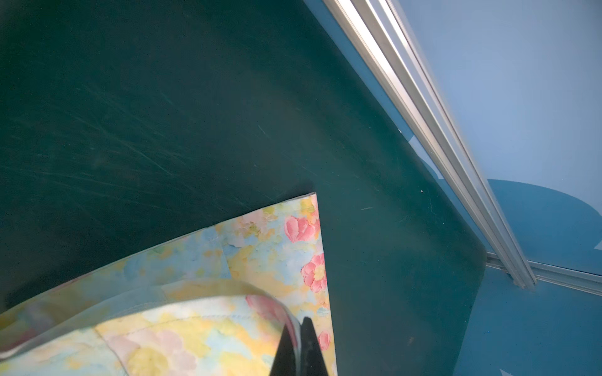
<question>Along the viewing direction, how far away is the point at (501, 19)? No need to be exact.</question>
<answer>18cm</answer>
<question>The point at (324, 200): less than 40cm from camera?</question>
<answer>Yes</answer>
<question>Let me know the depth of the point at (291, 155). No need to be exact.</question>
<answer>23cm</answer>
